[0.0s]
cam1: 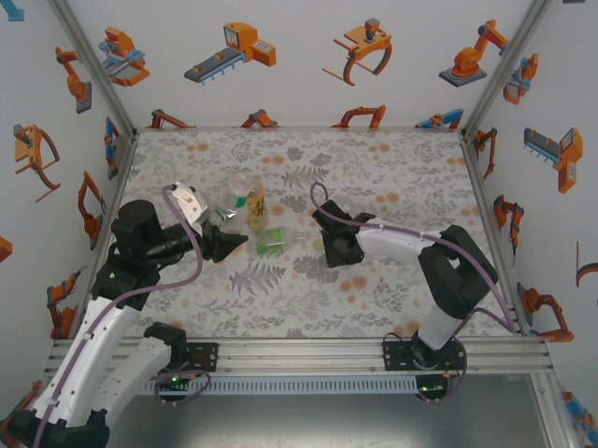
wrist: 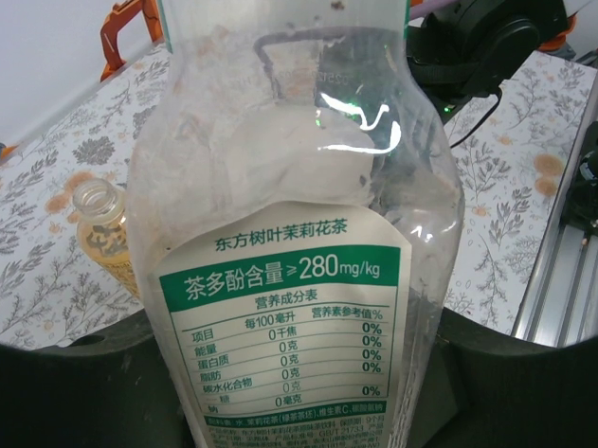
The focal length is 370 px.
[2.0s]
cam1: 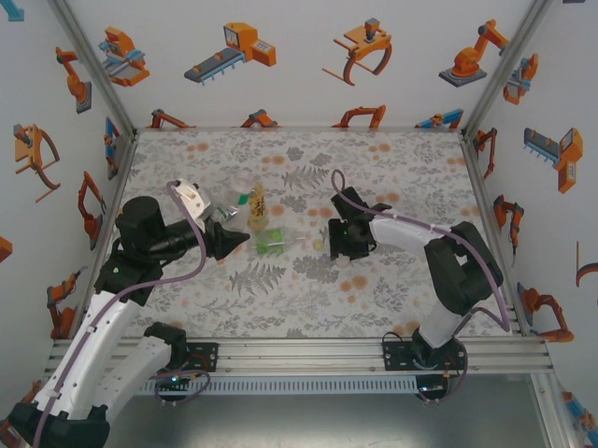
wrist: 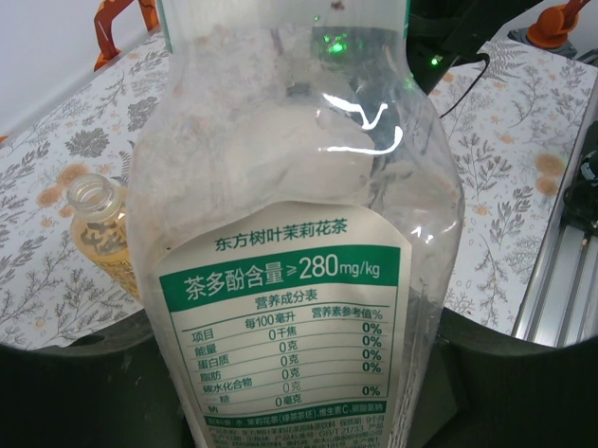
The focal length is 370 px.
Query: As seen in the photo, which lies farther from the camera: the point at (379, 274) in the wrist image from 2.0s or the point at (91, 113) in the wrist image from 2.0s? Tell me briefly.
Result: I think the point at (91, 113) in the wrist image from 2.0s.
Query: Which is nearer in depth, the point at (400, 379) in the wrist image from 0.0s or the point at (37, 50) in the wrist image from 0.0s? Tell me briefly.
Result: Should be the point at (400, 379) in the wrist image from 0.0s.
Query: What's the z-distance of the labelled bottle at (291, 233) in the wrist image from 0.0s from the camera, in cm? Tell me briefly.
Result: Depth: 7.0 centimeters.
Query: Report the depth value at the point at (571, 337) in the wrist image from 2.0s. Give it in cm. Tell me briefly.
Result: It's roughly 39.9 centimeters from the lens.
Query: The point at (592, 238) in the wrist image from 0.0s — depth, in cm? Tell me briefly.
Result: Roughly 46.1 centimeters from the viewpoint.
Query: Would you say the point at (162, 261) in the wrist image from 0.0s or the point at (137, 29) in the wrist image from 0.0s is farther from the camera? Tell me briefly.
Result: The point at (137, 29) in the wrist image from 0.0s.
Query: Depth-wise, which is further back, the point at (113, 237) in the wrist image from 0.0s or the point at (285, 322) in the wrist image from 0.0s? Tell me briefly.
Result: The point at (113, 237) in the wrist image from 0.0s is the more distant one.
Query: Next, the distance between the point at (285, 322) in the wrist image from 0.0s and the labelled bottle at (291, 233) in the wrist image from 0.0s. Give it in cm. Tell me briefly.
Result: About 1.8 centimeters, straight-line.
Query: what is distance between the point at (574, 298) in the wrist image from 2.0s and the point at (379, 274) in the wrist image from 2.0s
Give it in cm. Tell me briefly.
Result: It's about 46.5 centimeters.
